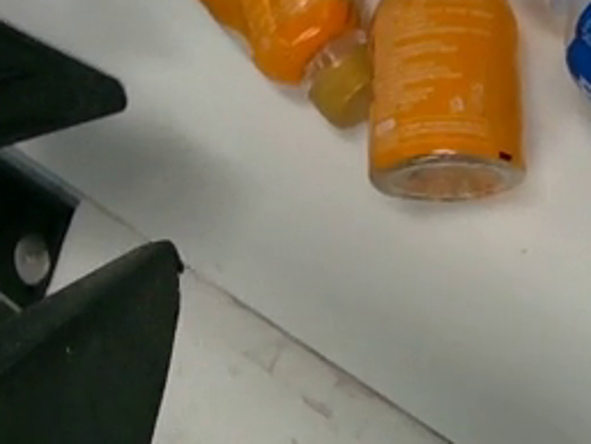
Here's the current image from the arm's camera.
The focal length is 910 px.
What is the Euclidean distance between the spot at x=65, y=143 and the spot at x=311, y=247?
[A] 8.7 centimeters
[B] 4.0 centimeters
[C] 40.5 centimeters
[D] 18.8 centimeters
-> D
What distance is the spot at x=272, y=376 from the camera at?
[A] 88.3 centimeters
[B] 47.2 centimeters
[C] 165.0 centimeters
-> B
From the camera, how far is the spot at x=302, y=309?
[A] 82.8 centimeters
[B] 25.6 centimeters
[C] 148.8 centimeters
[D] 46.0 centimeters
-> D
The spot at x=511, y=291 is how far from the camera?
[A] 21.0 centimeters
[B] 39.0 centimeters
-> B
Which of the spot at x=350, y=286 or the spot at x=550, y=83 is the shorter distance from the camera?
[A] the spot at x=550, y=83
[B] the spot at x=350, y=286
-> A
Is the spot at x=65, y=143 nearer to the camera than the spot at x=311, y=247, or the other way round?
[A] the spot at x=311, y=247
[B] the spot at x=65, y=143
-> A
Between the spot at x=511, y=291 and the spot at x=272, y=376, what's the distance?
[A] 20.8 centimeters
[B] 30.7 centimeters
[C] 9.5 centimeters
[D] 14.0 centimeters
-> D
